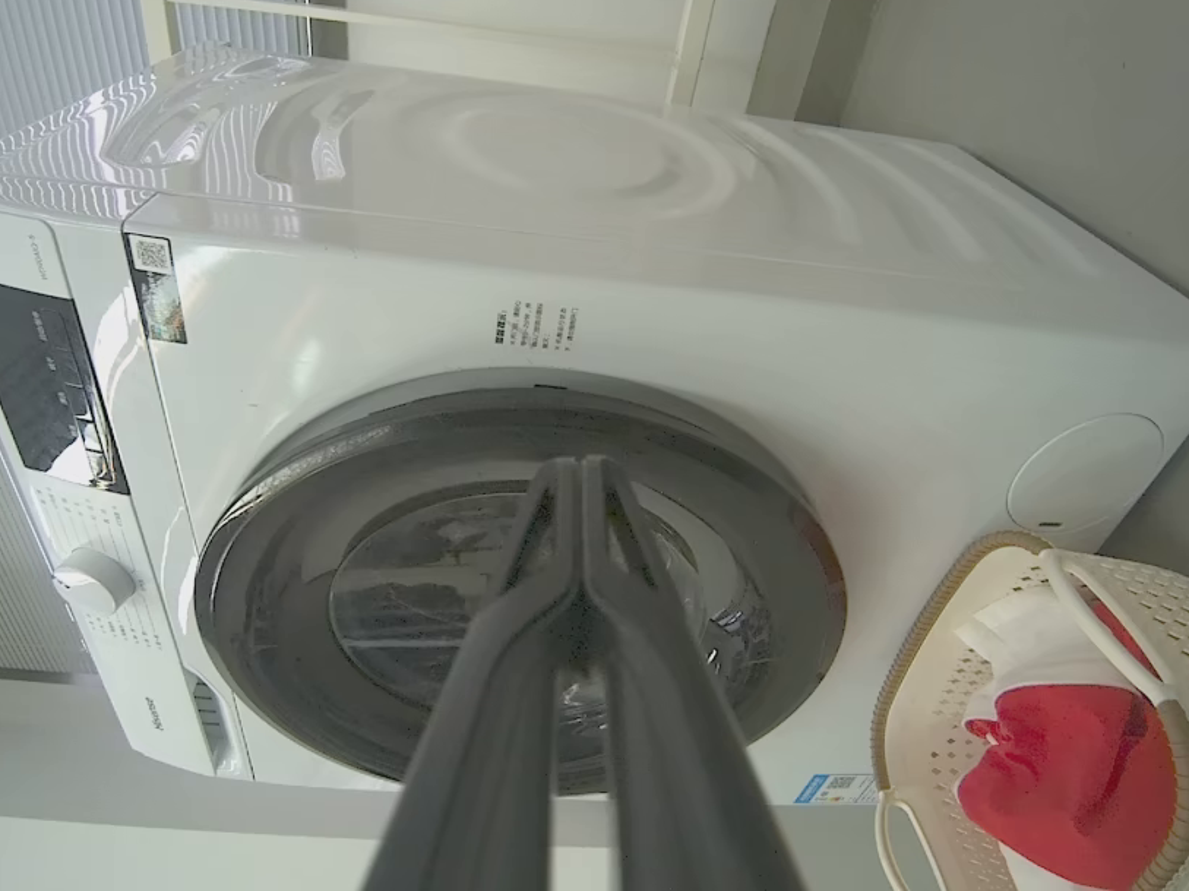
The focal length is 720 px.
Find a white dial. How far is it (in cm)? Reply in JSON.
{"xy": [89, 580], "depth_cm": 54.5}
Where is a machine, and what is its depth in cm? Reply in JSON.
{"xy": [648, 275], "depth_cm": 41.2}
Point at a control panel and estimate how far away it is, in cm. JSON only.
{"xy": [40, 378], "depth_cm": 45.6}
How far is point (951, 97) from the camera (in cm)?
84.3
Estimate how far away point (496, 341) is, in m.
0.428
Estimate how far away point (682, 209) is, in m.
0.512
